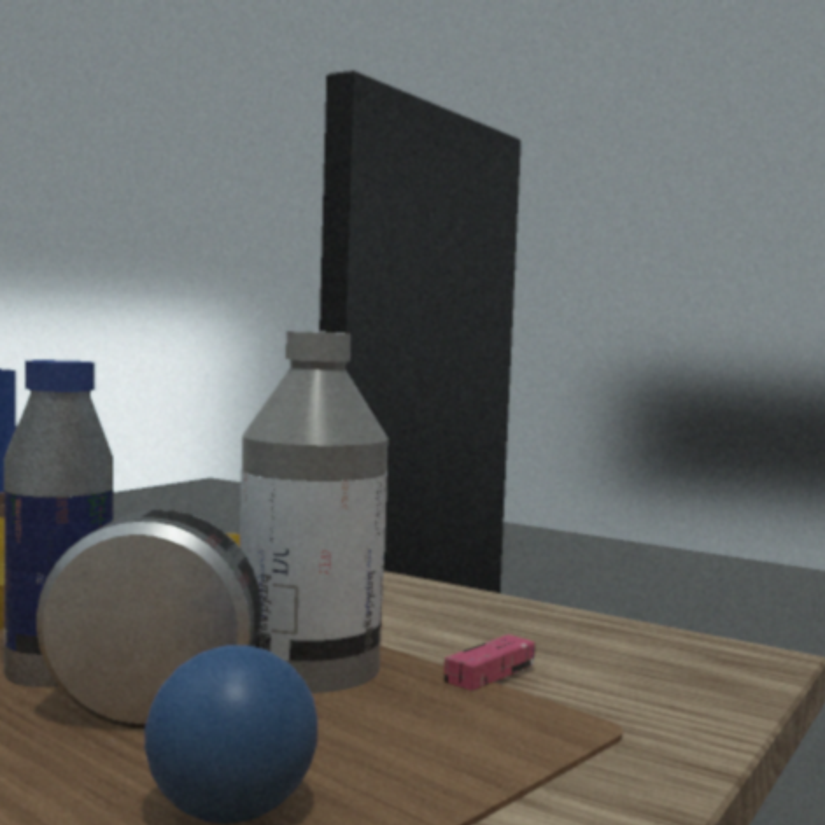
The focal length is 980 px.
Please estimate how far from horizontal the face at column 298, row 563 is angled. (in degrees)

90°.

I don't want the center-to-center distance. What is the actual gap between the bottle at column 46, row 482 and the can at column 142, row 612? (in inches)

0.6 inches.

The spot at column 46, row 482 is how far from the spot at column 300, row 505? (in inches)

4.4 inches.

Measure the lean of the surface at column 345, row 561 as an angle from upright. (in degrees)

0°.

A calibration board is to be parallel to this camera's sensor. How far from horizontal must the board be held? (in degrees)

85°.

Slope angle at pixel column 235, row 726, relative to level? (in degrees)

63°.

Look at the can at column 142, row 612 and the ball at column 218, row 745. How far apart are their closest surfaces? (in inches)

1.4 inches.

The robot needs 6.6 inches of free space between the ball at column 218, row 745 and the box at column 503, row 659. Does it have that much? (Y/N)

N.

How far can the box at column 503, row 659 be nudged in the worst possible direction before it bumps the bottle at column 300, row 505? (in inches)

1.3 inches.

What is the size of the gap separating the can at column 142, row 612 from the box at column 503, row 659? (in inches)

3.6 inches.

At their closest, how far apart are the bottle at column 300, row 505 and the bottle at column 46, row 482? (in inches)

2.3 inches.

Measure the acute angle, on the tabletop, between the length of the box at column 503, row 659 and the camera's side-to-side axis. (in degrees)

48°.

